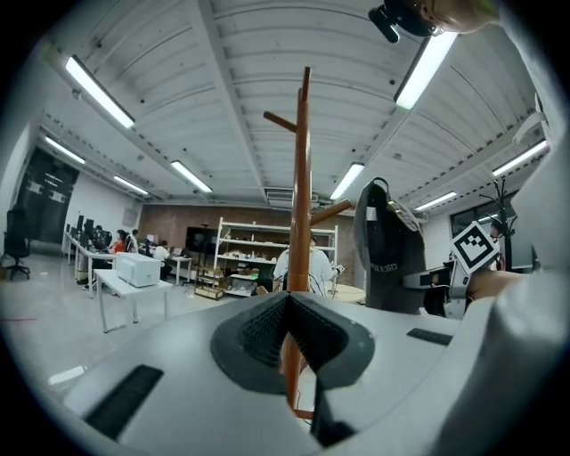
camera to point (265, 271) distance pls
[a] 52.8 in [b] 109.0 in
b
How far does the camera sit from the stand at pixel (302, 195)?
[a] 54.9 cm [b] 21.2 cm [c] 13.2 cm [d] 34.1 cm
b
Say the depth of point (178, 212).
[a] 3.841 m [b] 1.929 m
a
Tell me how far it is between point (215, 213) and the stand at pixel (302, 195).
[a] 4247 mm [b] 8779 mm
a
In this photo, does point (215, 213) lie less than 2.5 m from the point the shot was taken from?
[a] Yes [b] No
b
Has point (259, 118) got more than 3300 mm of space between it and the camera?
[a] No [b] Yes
a
